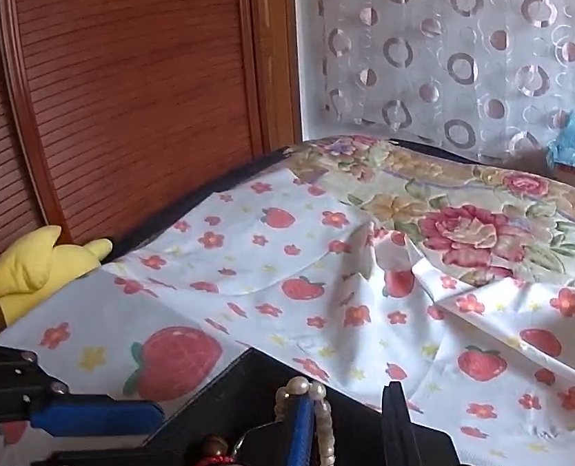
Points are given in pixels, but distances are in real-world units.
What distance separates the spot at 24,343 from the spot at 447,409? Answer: Somewhere around 20.7 in.
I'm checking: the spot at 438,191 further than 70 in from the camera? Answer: No.
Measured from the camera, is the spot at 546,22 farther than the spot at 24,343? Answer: Yes.
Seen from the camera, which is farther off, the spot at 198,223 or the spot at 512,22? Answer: The spot at 512,22, I'd say.
